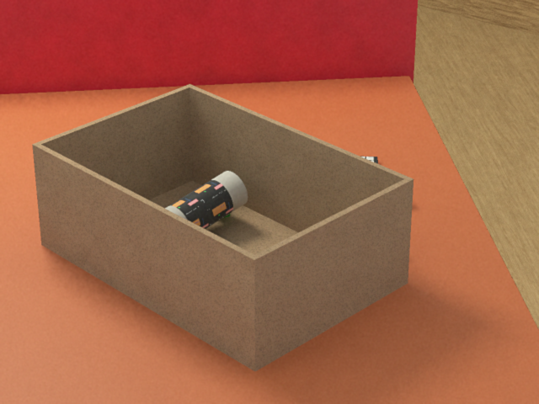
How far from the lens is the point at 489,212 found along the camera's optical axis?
4.75m

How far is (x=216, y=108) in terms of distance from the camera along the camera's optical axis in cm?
277.6

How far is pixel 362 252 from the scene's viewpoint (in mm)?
2419

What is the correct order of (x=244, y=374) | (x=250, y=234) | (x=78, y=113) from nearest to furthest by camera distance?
1. (x=244, y=374)
2. (x=250, y=234)
3. (x=78, y=113)

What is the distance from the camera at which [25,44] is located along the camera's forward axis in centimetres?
326.8

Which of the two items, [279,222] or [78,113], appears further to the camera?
[78,113]

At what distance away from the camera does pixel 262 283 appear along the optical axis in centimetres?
224.3

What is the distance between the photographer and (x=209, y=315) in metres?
2.35

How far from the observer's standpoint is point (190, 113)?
2841mm

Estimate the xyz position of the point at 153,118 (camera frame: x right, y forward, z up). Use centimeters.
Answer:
(-23.5, 277.1, 17.0)

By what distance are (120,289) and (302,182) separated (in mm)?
415

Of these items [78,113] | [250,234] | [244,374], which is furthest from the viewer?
[78,113]

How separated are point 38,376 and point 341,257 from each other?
0.56m

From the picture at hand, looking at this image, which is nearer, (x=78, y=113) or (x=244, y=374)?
(x=244, y=374)

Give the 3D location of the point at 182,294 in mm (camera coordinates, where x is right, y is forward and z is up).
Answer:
(-152, 2390, -161)

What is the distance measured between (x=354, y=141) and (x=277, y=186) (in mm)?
425

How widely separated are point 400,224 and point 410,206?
3.7cm

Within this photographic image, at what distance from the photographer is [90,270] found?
2.58 metres

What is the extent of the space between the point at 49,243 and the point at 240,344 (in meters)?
0.54

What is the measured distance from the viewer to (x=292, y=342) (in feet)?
7.74

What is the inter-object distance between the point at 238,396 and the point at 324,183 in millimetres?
533

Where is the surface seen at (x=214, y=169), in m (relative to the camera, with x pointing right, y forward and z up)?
(-0.115, 2.849, 0.068)
